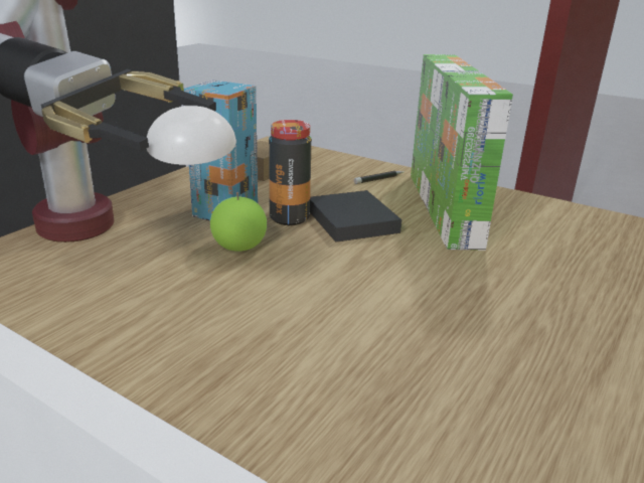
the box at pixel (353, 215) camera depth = 84.8cm
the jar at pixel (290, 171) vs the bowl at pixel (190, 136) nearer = the bowl
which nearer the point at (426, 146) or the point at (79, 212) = the point at (79, 212)
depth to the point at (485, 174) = 76.5cm
